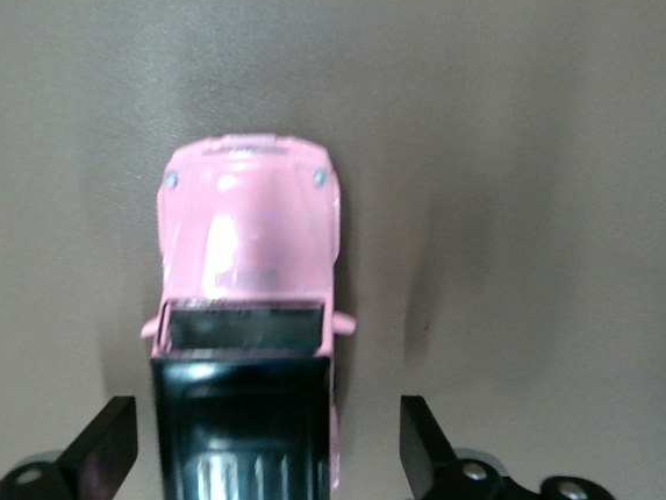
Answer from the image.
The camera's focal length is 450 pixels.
(1) How far left or right should I steer the arm to line up with the pink jeep toy at (245,325)?
Solution: left by 3 mm
(2) How much do I need to move up or down, in my own frame, to center the gripper on the pink jeep toy at (245,325)?
Solution: up by 42 mm
